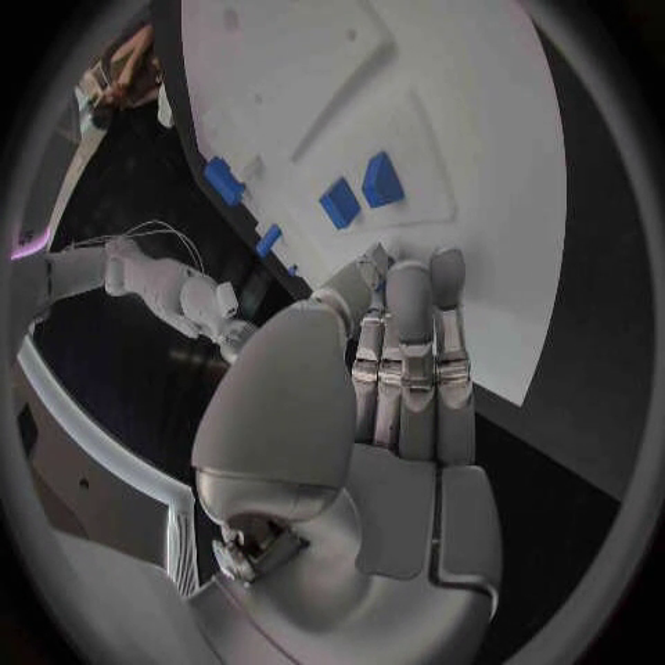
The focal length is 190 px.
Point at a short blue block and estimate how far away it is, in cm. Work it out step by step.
Location: (340, 204)
Opposite edges: (330, 187), (351, 220)
Size in the image = √((351 - 330)² + (220 - 187)²) = 39 px
Actual size ≈ 2.0 cm
Depth = focal length · actual size / size in the image = 190 · 2.0 / 39 = 9.7 cm
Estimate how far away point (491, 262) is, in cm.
7.3
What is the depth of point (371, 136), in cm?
6.9
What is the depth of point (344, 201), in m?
0.104
